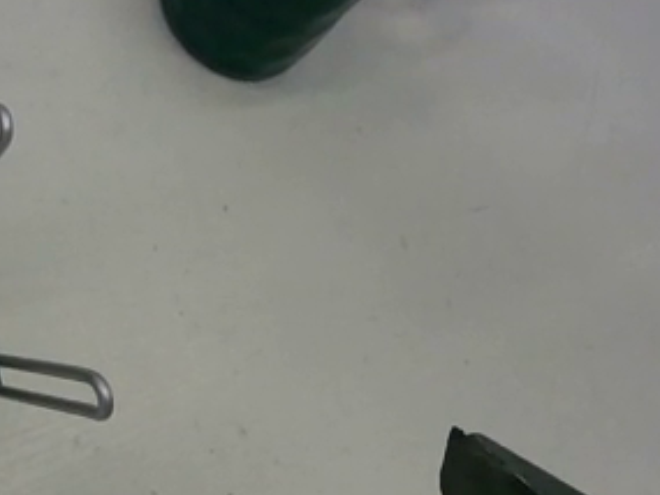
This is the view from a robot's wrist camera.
the camera and point (290, 84) more than 31 centimeters apart? Return a boolean. True
What distance is there between point (49, 484) and point (538, 331)? No need to be exact. 28 centimeters
Do you think point (84, 424) or point (538, 331) is closer to the camera? Point (84, 424)
What's the camera depth reading for point (475, 324)? No need to be exact. 48 centimeters
How far off is point (582, 79) from point (290, 84)? No need to be exact. 23 centimeters
